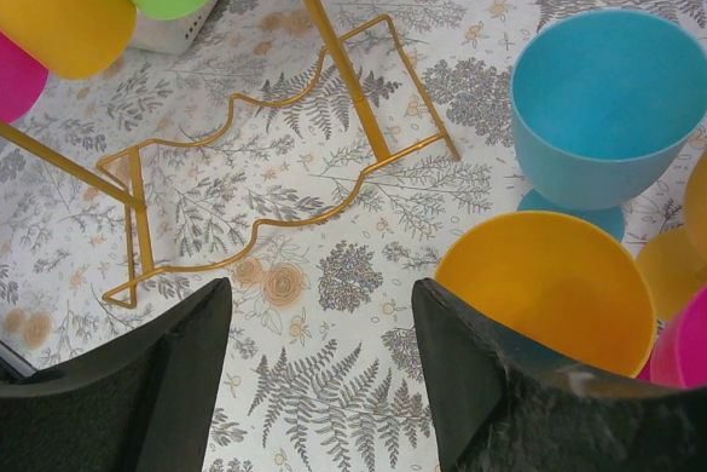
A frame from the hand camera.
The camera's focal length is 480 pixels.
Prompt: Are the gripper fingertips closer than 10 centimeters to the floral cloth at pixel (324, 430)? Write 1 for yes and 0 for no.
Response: 0

